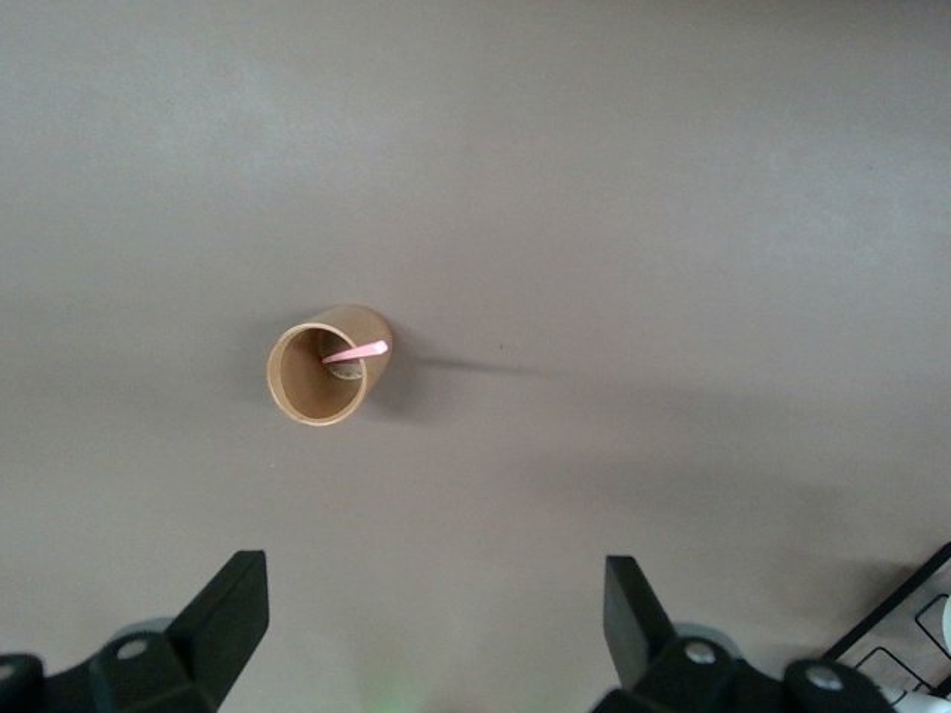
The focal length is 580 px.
Operator: If we only count the gripper's forward direction, how far is the cup from the fingertips in mm? Reply in plain English.
Robot: Close to 341 mm.
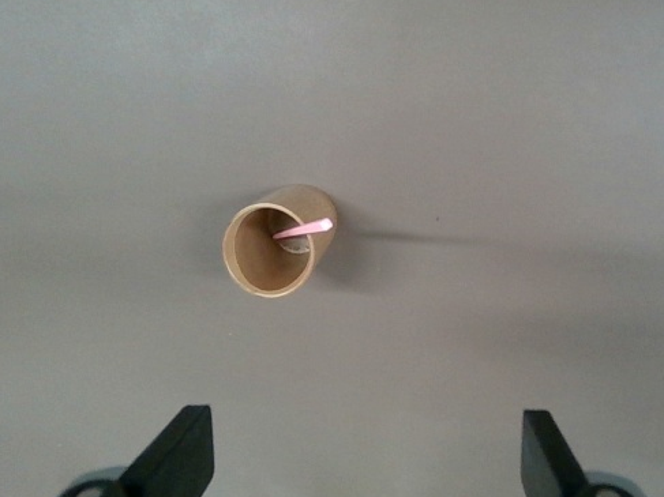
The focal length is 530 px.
Operator: If we only count the gripper's forward direction, how far is the cup from the fingertips in mm? Reply in plain English.
Robot: Close to 335 mm.
